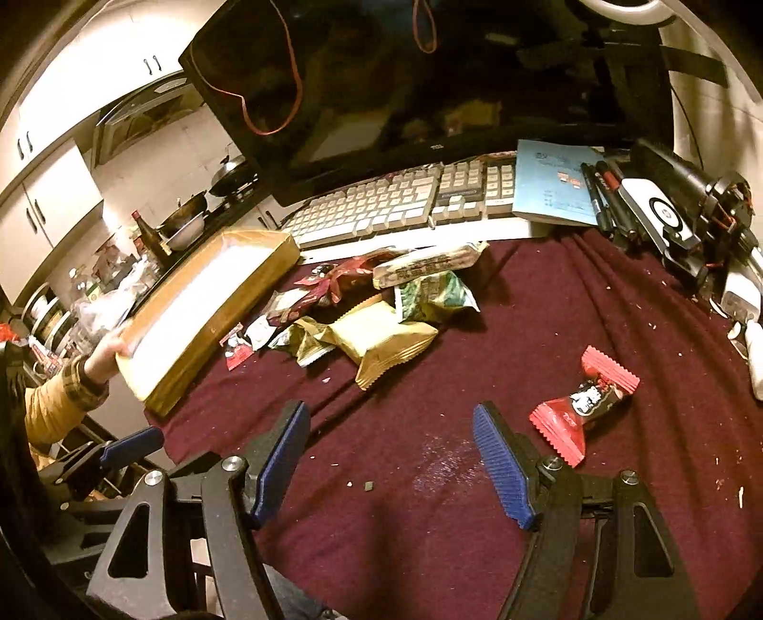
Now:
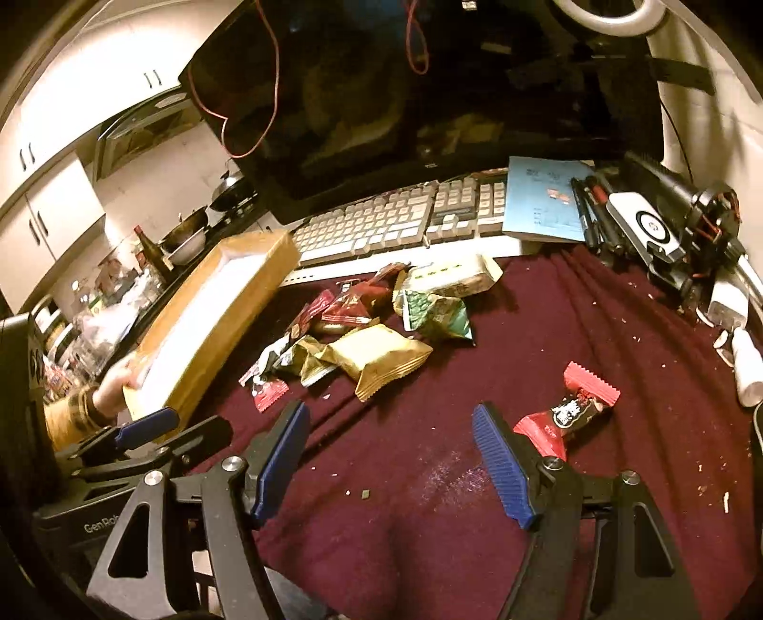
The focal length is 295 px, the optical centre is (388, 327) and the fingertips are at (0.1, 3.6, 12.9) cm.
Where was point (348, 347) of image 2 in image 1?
[348, 329]
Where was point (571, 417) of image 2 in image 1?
[592, 404]
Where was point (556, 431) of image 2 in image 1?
[576, 419]
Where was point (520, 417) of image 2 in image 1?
[536, 403]
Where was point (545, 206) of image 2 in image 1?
[556, 189]
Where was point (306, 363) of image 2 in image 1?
[303, 342]
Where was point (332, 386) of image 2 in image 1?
[331, 368]
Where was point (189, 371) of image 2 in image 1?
[185, 353]
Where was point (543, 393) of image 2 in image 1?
[560, 378]
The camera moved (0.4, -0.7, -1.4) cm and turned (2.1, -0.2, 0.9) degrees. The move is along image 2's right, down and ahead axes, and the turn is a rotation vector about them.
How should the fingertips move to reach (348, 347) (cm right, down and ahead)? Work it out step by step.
Match in image 1: (348, 329)
Lens distortion: small
Corrected for the turn = (348, 329) rotated by (-2.1, 0.2, -0.9) degrees = (349, 340)
Disparity in y = 340 - 347 = -7 px, too small to triangulate
Estimated depth ≈ 22.4 cm
Right of the camera = (x - centre x) × depth / focal length = (348 - 388) × 22.4 / 295 = -3.0 cm
Down from the camera = (y - centre y) × depth / focal length = (347 - 327) × 22.4 / 295 = 1.5 cm
Offset = (right, down, depth) - fingertips = (-3.0, 1.5, 22.4) - (0.1, 3.6, 12.9) = (-3.1, -2.1, 9.5) cm
If I closed now, would that point be between the fingertips? no
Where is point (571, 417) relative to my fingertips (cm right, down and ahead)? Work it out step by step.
Match in image 1: (592, 404)
Lens distortion: too large to triangulate
Estimated depth ≈ 12.5 cm
Right of the camera ≈ 9.4 cm
Down from the camera ≈ 4.6 cm
Offset = (right, down, depth) - fingertips = (9.4, 4.6, 12.5) - (0.1, 3.6, 12.9) = (9.3, 1.0, -0.4) cm
If I closed now, would that point be between the fingertips? no
